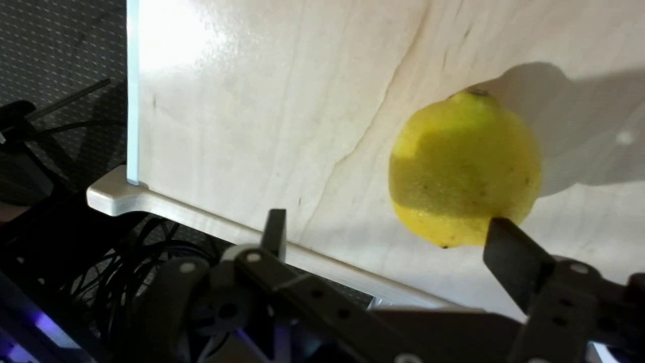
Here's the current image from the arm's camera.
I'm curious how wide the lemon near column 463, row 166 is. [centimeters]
approximately 6.9 centimetres

